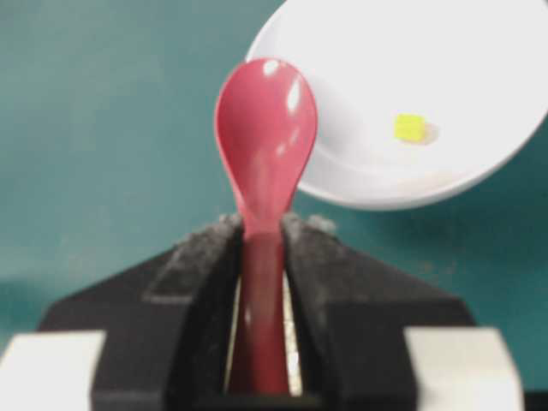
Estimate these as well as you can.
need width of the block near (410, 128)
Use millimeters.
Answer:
17 mm
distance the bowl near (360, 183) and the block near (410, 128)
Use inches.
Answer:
1.6 in
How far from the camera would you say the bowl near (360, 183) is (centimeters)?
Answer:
29.4 cm
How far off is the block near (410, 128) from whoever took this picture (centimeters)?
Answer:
29.8 cm
